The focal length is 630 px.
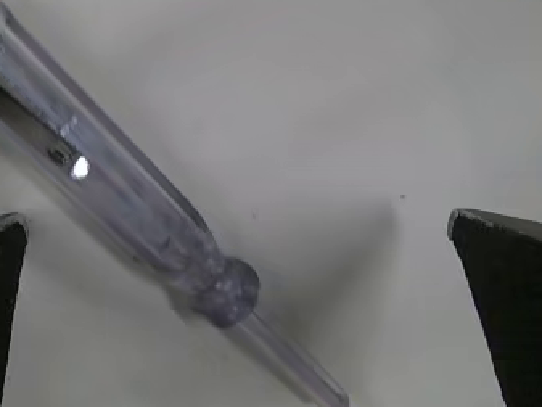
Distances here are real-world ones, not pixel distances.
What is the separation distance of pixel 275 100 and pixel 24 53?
0.039m

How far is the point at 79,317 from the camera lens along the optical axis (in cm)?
10.6

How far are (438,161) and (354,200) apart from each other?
16 millimetres

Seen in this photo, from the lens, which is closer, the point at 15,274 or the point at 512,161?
the point at 15,274

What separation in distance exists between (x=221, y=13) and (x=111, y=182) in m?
0.030

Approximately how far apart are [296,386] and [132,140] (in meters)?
0.060

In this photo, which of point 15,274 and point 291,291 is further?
point 291,291

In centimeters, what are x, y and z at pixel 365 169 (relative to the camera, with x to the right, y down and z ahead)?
(1.6, -0.6, 10.9)

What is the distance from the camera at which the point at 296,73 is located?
3.90 inches

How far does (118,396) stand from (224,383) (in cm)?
2.0

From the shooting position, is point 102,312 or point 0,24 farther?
point 102,312

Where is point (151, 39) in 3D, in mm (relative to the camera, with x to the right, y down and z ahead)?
(-17, -24, 90)

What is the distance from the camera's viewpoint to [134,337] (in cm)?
11.1

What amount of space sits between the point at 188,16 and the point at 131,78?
0.012m

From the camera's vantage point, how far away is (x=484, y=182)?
11.7 centimetres

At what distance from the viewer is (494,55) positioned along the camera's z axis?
4.16 inches

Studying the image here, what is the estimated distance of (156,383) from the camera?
0.116m

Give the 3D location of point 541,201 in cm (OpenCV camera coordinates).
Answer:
(4.9, 0.0, 12.3)

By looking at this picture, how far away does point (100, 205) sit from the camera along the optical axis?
93 mm

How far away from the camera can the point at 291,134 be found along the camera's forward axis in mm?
103

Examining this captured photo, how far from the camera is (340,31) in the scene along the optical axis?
98 millimetres
